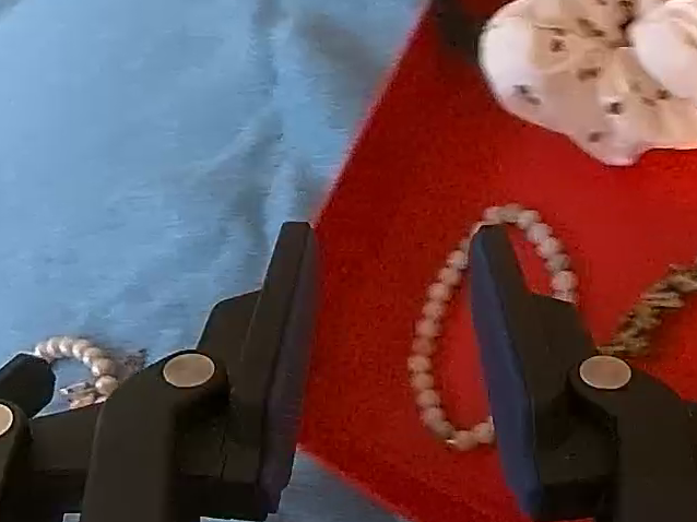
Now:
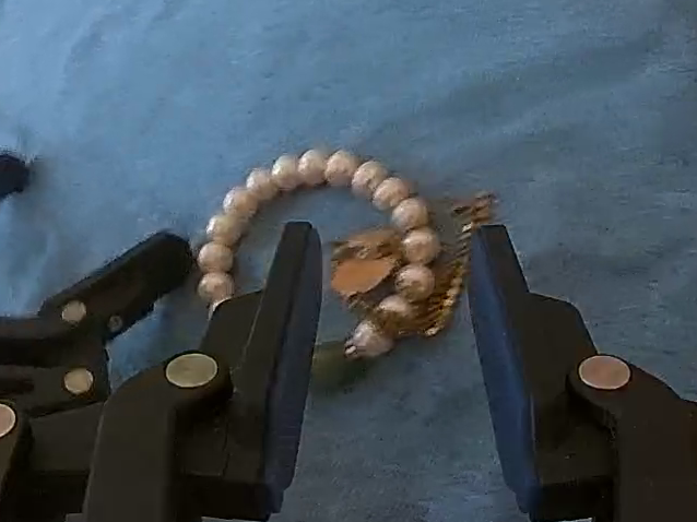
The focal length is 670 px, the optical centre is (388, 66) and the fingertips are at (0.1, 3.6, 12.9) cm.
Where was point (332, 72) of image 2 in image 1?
[67, 281]
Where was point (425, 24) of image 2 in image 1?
[114, 240]
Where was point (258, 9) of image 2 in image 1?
[27, 242]
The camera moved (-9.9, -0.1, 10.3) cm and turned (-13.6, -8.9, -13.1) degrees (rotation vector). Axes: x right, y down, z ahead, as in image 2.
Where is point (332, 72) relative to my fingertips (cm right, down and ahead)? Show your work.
In image 1: (67, 281)
Lens distortion: too large to triangulate
Depth: about 20.7 cm
Right of the camera = (x - centre x) * depth / focal length = (332 - 388) * 20.7 / 670 = -1.7 cm
Down from the camera = (y - centre y) * depth / focal length = (72 - 66) * 20.7 / 670 = 0.2 cm
Offset = (right, down, depth) - fingertips = (-1.7, 0.2, 20.7) - (0.1, 3.6, 12.9) = (-1.8, -3.4, 7.8) cm
Would closing now pinch that exact spot? no
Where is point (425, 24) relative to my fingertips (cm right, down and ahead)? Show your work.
In image 1: (114, 240)
Lens distortion: too large to triangulate
Depth: about 20.2 cm
Right of the camera = (x - centre x) * depth / focal length = (425 - 388) * 20.2 / 670 = 1.1 cm
Down from the camera = (y - centre y) * depth / focal length = (24 - 66) * 20.2 / 670 = -1.3 cm
Offset = (right, down, depth) - fingertips = (1.1, -1.3, 20.2) - (0.1, 3.6, 12.9) = (1.0, -4.9, 7.3) cm
Would closing now pinch that exact spot? no
